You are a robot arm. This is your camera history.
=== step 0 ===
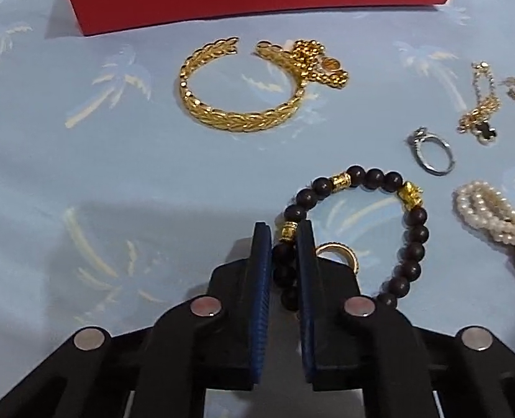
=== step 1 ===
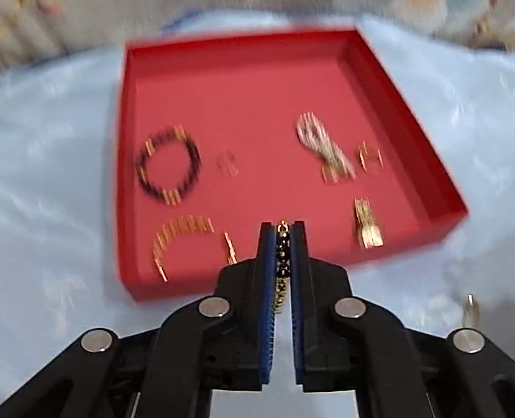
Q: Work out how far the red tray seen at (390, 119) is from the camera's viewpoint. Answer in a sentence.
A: The z-distance from the camera to the red tray seen at (390, 119) is 13.1 inches.
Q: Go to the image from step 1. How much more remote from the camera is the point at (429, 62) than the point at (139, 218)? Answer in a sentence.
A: The point at (429, 62) is farther from the camera than the point at (139, 218) by 3.6 inches.
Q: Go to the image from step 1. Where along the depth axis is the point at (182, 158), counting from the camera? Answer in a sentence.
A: The estimated depth of the point at (182, 158) from the camera is 12.7 inches.
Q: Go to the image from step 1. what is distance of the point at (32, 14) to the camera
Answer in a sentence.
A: From where the picture was taken, the point at (32, 14) is about 14.1 inches away.
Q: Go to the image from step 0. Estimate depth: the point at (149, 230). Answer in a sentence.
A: Seen from the camera, the point at (149, 230) lies at a depth of 5.4 inches.
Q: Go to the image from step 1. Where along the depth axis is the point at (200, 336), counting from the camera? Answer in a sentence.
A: Seen from the camera, the point at (200, 336) lies at a depth of 2.9 inches.
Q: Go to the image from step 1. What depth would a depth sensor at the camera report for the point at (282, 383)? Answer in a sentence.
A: Seen from the camera, the point at (282, 383) lies at a depth of 8.8 inches.
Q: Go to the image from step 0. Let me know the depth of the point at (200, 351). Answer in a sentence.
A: The point at (200, 351) is at a depth of 3.0 inches.
